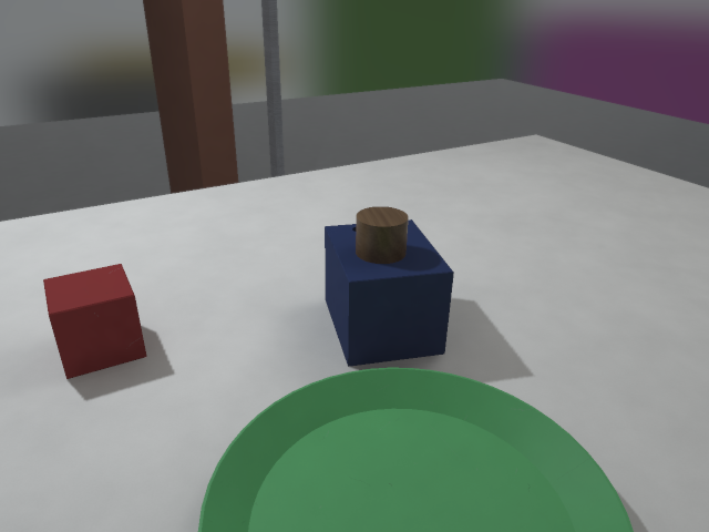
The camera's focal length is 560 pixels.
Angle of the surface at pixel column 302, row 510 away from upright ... 90°
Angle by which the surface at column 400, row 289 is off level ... 90°
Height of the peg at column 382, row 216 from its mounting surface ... 0.025 m
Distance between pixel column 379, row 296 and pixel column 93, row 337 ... 0.169 m
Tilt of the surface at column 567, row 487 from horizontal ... 39°
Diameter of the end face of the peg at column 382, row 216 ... 0.032 m
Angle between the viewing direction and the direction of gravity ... 62°
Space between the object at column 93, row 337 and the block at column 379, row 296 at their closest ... 0.122 m
